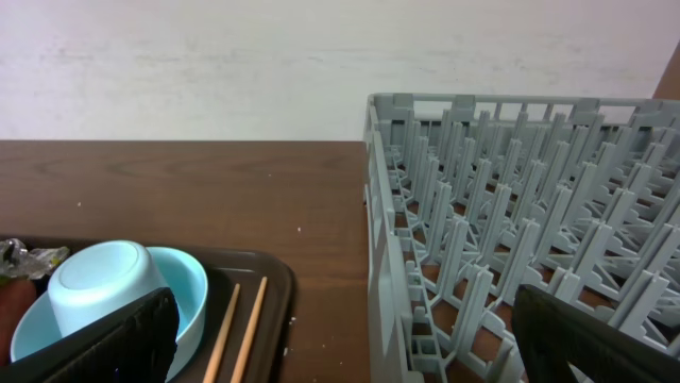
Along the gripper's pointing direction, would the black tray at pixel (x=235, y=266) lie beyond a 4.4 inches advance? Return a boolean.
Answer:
True
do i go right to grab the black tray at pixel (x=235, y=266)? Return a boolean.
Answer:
False
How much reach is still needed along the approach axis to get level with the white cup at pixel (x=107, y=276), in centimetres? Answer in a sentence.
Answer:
The white cup at pixel (x=107, y=276) lies ahead of the gripper tips, along the gripper axis, by 10 centimetres.
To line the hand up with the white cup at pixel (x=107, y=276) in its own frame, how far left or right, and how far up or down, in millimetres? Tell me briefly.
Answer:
You'd move 142 millimetres left and 65 millimetres down.
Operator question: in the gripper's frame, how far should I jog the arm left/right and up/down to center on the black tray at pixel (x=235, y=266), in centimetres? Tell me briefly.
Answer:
Go 10 centimetres left and 14 centimetres down.
